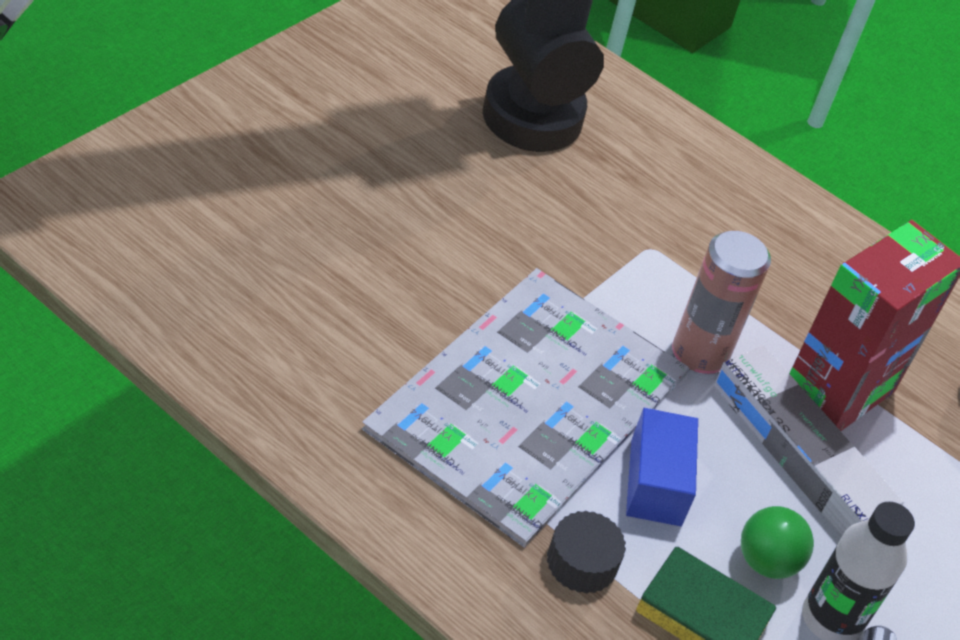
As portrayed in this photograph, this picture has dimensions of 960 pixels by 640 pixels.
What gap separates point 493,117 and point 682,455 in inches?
17.51

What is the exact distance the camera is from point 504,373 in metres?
1.268

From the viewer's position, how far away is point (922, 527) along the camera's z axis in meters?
1.238

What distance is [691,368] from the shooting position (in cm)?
130.9

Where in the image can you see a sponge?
[702, 602]

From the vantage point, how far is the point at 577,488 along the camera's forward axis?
3.946 feet

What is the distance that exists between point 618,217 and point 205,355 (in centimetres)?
43.0

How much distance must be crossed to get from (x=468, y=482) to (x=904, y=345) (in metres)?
0.386

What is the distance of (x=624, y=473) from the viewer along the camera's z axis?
122.9 cm

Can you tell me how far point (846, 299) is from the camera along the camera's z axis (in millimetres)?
1198

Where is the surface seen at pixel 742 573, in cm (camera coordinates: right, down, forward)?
(20.8, 20.1, 118.0)

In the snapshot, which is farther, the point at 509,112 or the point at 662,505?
the point at 509,112

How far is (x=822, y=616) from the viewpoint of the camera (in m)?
1.135

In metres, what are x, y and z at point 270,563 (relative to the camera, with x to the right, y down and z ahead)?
(-0.265, 0.308, 1.879)

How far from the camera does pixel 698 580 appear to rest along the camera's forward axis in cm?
114.0

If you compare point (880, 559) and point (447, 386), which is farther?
point (447, 386)

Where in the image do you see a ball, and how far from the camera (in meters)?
[777,542], 1.142 meters

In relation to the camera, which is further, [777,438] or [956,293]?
[956,293]

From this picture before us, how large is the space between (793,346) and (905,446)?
135 millimetres
